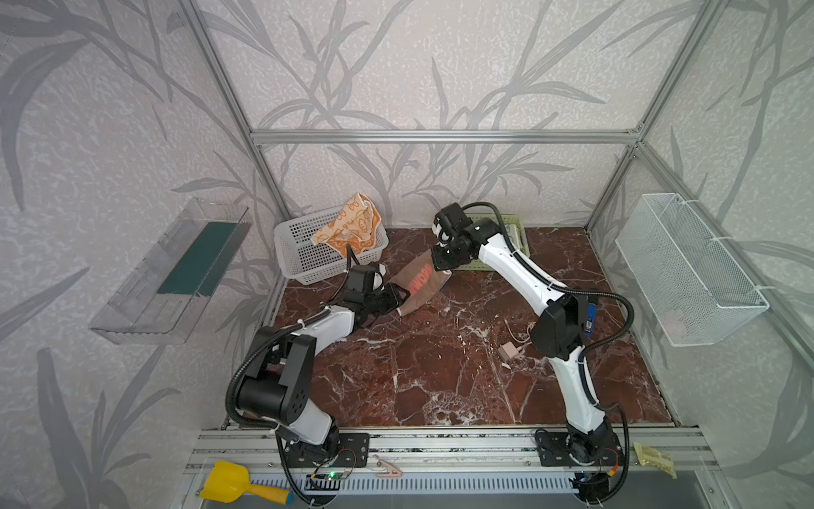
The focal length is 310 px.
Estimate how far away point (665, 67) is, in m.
0.842
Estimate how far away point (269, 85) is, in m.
0.871
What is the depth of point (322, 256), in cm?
115.3
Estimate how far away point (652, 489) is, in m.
0.719
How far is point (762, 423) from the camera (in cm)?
64.1
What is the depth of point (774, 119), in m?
0.619
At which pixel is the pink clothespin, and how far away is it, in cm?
(395, 473), 72.0 cm
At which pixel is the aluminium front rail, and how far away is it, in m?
(389, 451), 0.771 m
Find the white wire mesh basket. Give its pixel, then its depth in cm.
(684, 291), 80.7 cm
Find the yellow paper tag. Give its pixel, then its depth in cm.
(647, 457), 73.5 cm
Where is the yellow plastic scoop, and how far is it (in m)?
(227, 481), 0.719 m
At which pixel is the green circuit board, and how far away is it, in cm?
(331, 476), 72.5 cm
